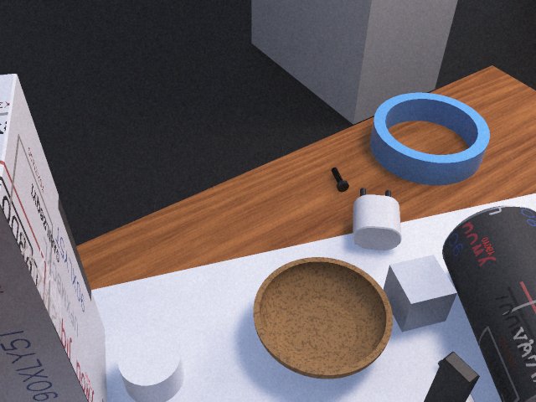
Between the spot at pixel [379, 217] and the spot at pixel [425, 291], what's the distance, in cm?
7.1
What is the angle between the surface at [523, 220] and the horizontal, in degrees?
8
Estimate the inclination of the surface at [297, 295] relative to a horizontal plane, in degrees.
31
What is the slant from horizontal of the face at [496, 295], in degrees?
51
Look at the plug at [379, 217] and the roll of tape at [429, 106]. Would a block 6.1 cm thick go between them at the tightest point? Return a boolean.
False
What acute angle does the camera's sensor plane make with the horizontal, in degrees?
45
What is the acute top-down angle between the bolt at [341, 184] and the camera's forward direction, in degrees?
16
